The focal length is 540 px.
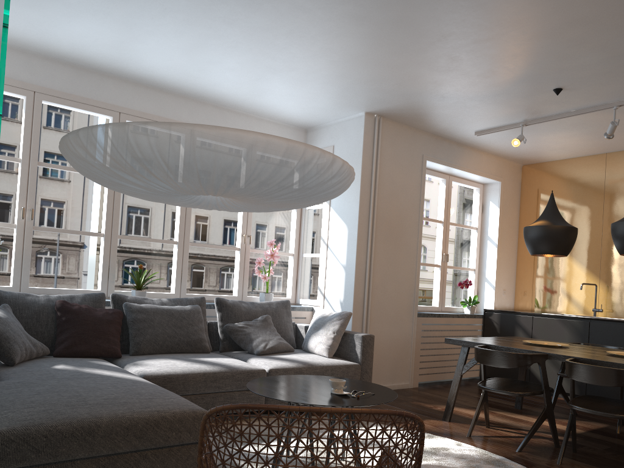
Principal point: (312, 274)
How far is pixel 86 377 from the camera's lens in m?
3.07

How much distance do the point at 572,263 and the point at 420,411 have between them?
10.1ft

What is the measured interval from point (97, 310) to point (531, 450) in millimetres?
3287

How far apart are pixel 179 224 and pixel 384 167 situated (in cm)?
213

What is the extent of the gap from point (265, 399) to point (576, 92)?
3.56 m

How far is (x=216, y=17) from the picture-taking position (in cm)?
360

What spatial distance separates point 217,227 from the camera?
177 ft

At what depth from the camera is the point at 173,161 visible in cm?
219

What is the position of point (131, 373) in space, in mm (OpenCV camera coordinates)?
(-1124, 620, 3363)

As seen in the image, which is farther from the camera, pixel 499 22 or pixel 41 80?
pixel 41 80

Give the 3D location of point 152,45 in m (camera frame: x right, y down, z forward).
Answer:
(-1.22, -1.74, 4.10)

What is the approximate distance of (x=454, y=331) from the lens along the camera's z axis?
6.28m

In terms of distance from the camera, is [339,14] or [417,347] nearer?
[339,14]

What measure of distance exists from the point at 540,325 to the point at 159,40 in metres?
4.79

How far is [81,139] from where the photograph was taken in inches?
88.3

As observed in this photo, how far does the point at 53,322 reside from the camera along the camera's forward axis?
385 centimetres

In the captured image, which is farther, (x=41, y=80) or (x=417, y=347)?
(x=417, y=347)

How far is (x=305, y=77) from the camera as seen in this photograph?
4529 mm

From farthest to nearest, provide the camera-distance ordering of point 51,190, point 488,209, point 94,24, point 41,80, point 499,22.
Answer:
point 51,190, point 488,209, point 41,80, point 94,24, point 499,22

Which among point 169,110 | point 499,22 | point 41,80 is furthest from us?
point 169,110

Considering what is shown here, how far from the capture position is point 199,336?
437 centimetres

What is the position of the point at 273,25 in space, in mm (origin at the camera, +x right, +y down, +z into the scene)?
(-258, -1689, 3651)

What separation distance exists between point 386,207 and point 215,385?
8.98ft
